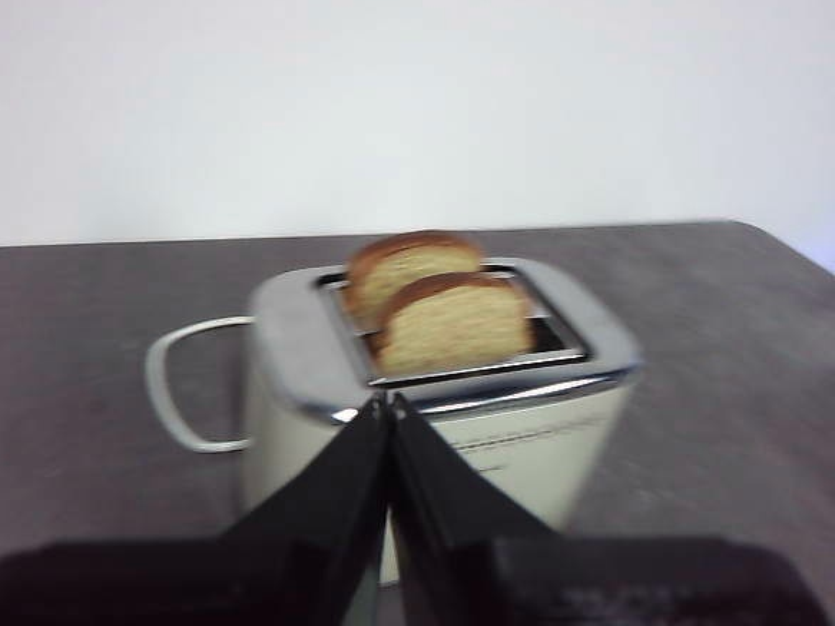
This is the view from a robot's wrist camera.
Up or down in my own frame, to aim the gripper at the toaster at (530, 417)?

down

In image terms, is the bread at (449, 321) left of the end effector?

no

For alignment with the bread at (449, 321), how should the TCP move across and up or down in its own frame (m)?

right by 0.037 meters, then down by 0.085 meters

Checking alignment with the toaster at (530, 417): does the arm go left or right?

right

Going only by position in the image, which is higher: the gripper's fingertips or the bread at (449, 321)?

the bread at (449, 321)

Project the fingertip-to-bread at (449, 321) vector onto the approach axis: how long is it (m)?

0.240 meters

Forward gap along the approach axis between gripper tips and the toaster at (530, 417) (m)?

0.223 meters

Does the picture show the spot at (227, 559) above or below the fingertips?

below

